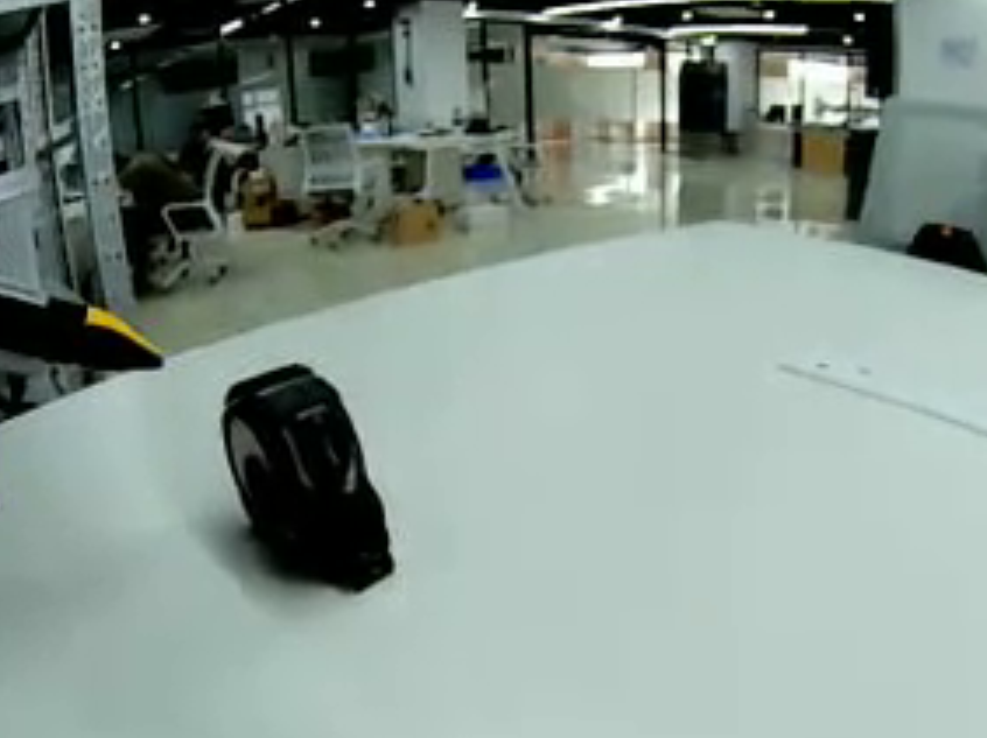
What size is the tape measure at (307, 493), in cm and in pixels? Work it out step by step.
Real span ≈ 10.4 cm
Endpoints: (265, 372), (340, 586)
Span in the image = √((340 − 265)² + (586 − 372)²) = 227 px
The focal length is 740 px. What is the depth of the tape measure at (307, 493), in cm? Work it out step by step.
Distance = focal length × real span / span in the image = 740 × 10.4 / 227 = 33.9 cm
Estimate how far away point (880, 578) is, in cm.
31.1
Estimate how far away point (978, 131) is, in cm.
95.8
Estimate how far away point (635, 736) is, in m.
0.242
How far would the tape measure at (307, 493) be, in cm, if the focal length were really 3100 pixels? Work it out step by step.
Distance = focal length × real span / span in the image = 3100 × 10.4 / 227 = 142.0 cm
